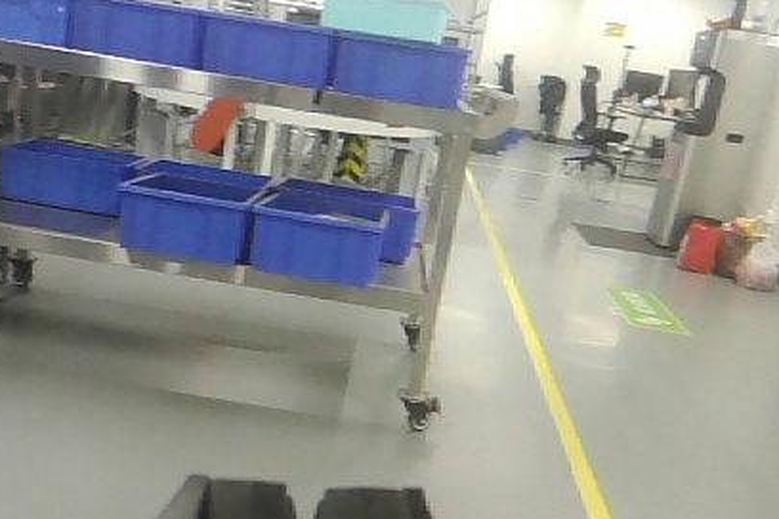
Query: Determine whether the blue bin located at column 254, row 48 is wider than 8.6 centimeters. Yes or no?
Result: yes
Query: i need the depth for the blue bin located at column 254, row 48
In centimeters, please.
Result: Roughly 239.1 centimeters from the viewpoint.
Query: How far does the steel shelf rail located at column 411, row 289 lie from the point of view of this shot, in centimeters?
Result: Roughly 252.7 centimeters.
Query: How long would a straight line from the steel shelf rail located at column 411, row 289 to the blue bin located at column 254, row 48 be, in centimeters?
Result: My estimate is 74.5 centimeters.
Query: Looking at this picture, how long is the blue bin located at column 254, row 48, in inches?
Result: I'd guess 13.1 inches.
